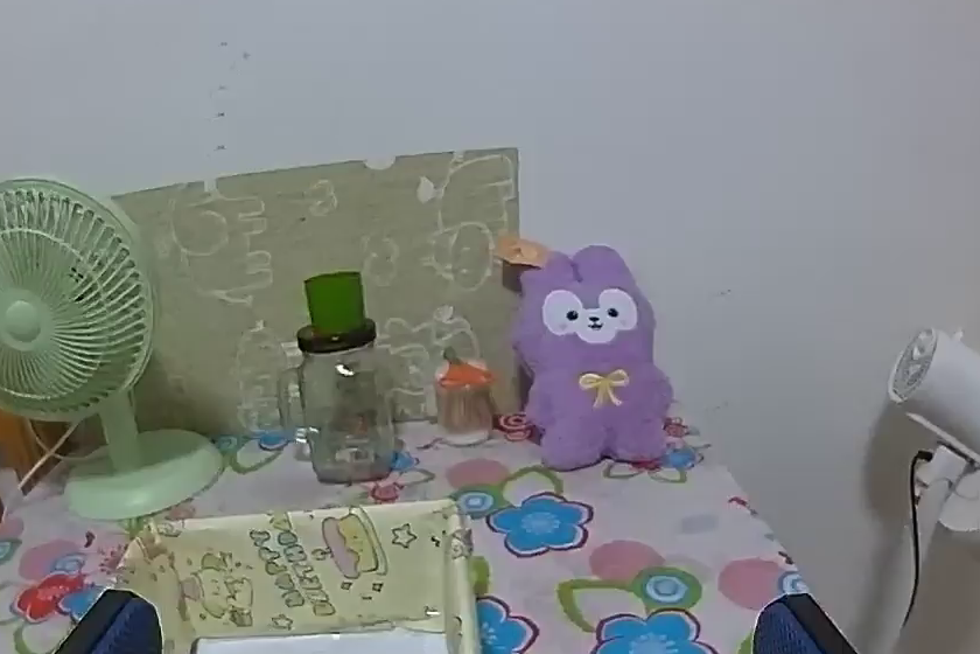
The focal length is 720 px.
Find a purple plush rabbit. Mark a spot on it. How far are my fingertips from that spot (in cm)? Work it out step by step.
Where the fingertips would meet: pixel (461, 592), depth ≈ 12.9 cm
Purple plush rabbit: pixel (596, 359), depth ≈ 64.5 cm
Forward = object depth − fingertip depth = 64.5 − 12.9 = 51.6 cm
Right of the fingertips ≈ 12.7 cm
Down from the fingertips ≈ -6.8 cm
Straight-line distance = √(forward² + right² + down²) = √(51.6² + 12.7² + (-6.8)²) = 53.6 cm
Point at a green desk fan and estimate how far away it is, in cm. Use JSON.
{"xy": [48, 318], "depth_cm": 51.0}
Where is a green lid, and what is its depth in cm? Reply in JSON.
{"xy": [333, 303], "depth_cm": 61.7}
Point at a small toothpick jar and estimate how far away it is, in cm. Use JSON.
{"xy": [468, 399], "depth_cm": 69.6}
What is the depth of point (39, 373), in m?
0.53
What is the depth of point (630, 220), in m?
0.73
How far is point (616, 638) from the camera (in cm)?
42.7
